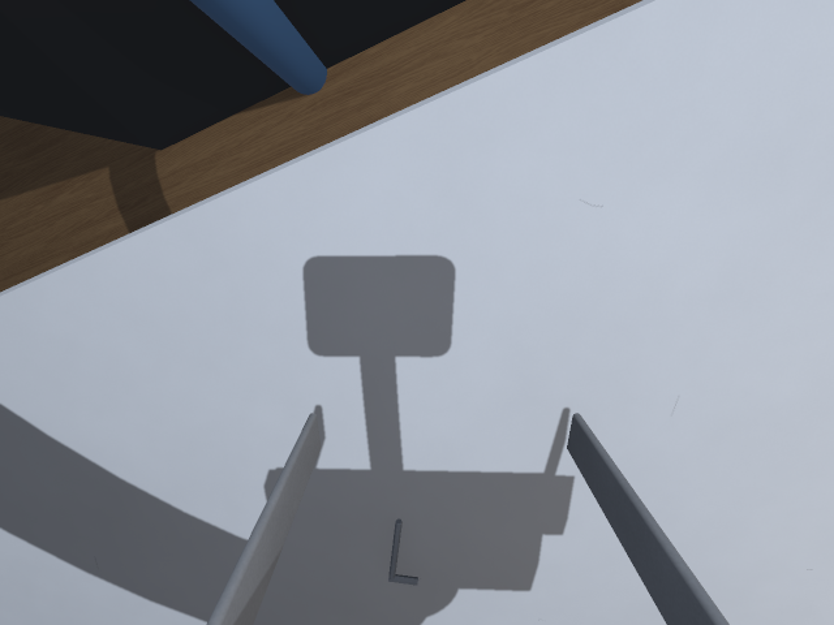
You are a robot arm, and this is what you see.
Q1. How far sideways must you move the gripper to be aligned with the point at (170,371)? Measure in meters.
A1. left: 0.127 m

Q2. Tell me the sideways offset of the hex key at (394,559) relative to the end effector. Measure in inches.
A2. left: 0.9 in

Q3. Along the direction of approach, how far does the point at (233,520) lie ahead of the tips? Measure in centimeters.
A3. 1.1 cm

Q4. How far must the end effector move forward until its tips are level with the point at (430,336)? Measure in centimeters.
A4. 1.2 cm

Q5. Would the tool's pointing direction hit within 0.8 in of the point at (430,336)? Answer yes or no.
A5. no

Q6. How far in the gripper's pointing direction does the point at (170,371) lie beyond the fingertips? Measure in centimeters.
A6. 1.6 cm

